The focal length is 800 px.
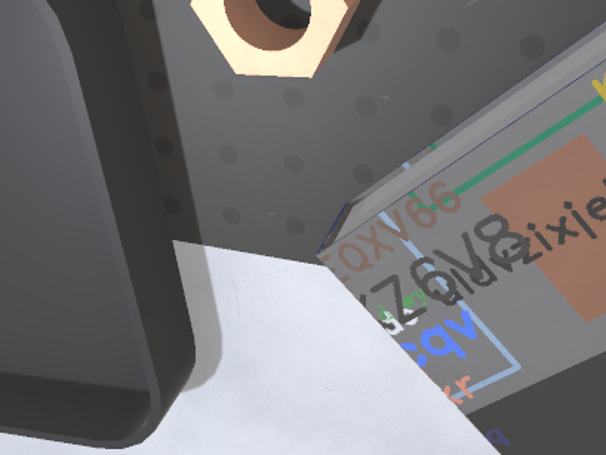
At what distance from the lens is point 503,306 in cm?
22.0

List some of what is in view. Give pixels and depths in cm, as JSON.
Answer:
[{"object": "tray", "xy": [14, 180], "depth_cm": 29.4}, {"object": "nut", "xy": [242, 12], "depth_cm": 22.4}]

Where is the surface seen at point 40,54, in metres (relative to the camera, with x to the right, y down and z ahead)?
(-0.085, -0.056, 0.262)

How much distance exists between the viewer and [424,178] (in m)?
0.22

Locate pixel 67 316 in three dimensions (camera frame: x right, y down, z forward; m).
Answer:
(-0.094, 0.035, 0.322)

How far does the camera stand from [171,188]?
27.7 cm

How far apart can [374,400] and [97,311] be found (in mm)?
112

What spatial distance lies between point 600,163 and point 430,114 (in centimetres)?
5.7

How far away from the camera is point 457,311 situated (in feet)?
0.74

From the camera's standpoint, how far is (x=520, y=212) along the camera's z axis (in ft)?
0.67

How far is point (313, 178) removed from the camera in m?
0.26

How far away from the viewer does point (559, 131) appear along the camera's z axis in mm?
190

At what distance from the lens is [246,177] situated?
26.5 centimetres
